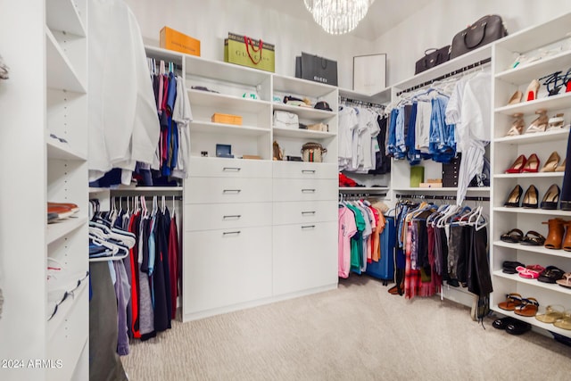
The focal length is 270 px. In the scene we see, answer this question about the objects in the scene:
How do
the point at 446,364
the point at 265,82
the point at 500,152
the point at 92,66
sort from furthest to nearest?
the point at 265,82, the point at 500,152, the point at 446,364, the point at 92,66

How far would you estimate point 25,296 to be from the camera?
2.16ft

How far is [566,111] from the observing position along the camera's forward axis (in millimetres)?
1951

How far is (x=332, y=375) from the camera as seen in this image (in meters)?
1.55

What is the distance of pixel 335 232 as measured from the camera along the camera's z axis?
9.47 feet

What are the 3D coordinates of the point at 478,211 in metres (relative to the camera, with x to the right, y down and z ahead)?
(1.62, 0.17, 2.27)

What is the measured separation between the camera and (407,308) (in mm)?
2396

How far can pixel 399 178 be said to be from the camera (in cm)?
308

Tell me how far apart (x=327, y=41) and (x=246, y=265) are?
2.81 meters

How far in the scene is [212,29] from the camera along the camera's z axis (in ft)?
8.86

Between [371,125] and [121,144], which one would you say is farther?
[371,125]

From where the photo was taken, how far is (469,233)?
2174 mm

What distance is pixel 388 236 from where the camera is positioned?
291 cm

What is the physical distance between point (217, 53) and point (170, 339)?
8.43 ft

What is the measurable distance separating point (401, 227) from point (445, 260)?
0.49 metres

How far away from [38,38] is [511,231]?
289 centimetres

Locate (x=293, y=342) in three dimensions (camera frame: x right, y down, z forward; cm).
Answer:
(5, 105, 188)

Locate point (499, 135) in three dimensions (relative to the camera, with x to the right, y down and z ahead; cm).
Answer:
(169, -44, 214)

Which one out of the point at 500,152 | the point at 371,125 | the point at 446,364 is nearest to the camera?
the point at 446,364

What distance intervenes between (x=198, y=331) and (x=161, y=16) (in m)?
2.73

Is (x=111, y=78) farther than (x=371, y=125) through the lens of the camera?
No

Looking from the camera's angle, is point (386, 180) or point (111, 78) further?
point (386, 180)

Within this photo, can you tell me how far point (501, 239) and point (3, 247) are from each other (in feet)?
9.19
